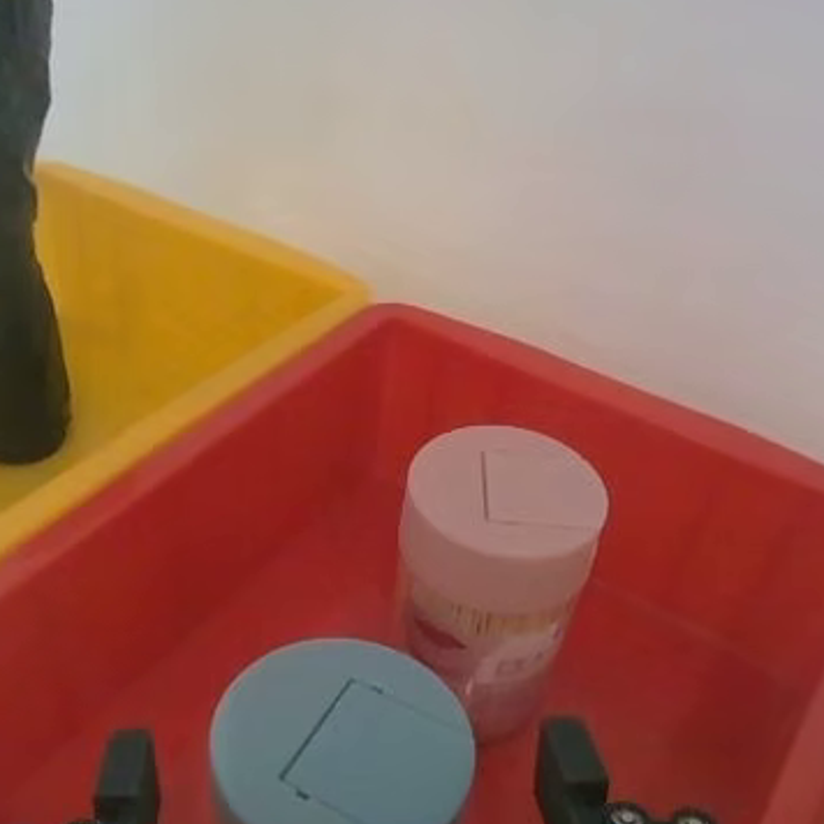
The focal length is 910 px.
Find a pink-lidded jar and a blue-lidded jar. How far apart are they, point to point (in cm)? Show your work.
Pink-lidded jar: pixel (501, 568), depth ~ 20.9 cm
Blue-lidded jar: pixel (339, 785), depth ~ 15.8 cm
Offset in the image plane ~ 5.3 cm
Depth offset = 20.9 - 15.8 = 5.1 cm
Total distance = sqrt(offset in the image plane**2 + depth offset**2) = sqrt(5.3**2 + 5.1**2) = 7.4 cm
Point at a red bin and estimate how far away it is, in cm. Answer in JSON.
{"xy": [769, 568], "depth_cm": 26.5}
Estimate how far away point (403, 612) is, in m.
0.240
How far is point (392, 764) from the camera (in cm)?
16.1
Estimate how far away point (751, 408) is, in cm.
32.7
